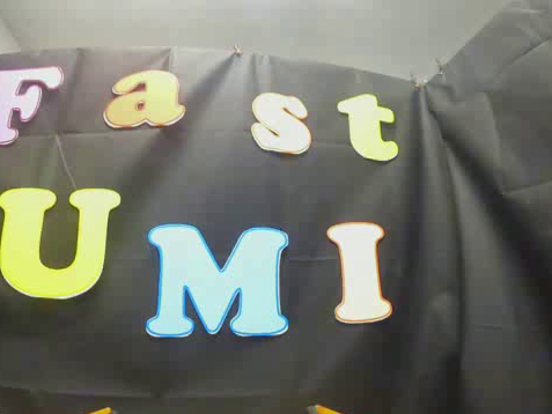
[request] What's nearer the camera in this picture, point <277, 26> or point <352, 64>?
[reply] Point <352, 64>
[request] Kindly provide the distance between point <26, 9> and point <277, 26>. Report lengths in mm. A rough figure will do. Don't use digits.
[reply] One thousand seven hundred thirty-seven millimetres
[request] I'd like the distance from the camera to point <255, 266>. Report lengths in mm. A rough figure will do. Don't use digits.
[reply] Eight hundred forty-six millimetres
